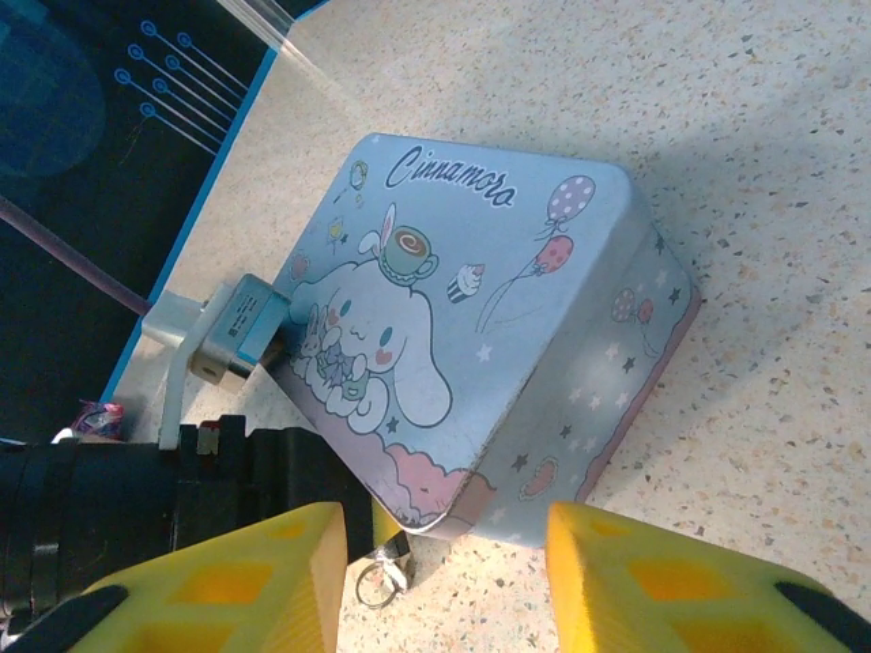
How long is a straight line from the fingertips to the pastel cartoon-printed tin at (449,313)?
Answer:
10.0 cm
